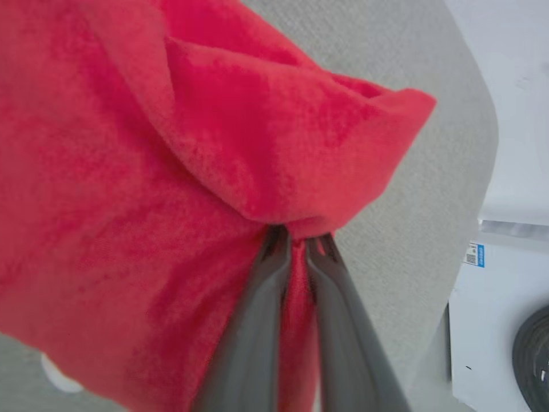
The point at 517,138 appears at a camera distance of 553 millimetres.
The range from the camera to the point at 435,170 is 240 millimetres.
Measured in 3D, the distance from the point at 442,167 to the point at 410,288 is 113 millimetres.
